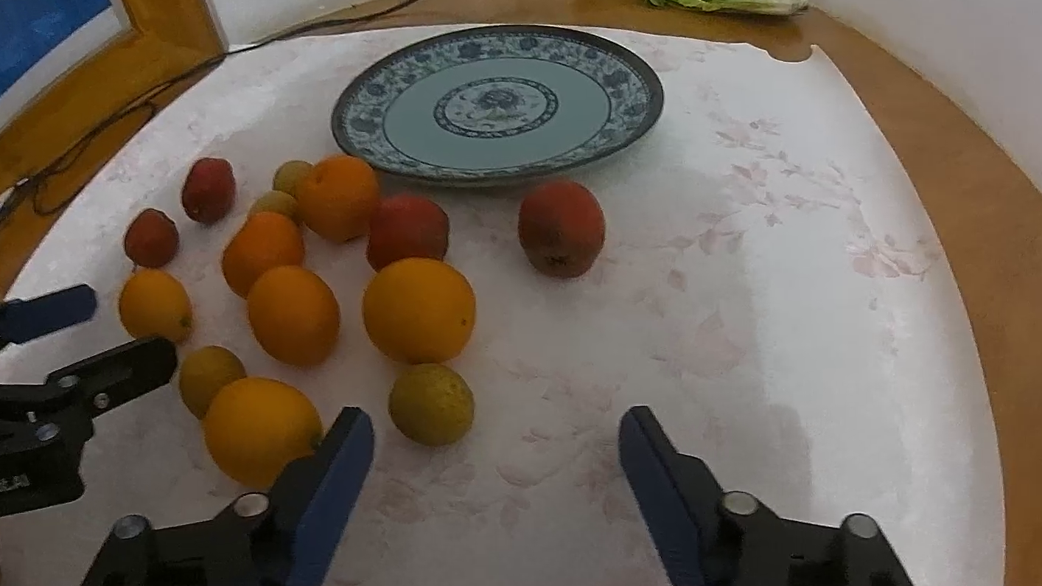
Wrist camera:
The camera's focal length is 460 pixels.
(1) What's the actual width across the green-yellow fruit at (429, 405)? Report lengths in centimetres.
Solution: 2.4 centimetres.
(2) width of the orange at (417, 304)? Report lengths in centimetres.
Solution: 3.4 centimetres.
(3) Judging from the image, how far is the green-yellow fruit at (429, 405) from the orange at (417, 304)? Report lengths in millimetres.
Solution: 29 millimetres.
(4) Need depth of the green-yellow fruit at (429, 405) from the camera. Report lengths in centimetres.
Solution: 12.0 centimetres.
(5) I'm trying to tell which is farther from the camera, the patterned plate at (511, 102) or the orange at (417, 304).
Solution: The patterned plate.
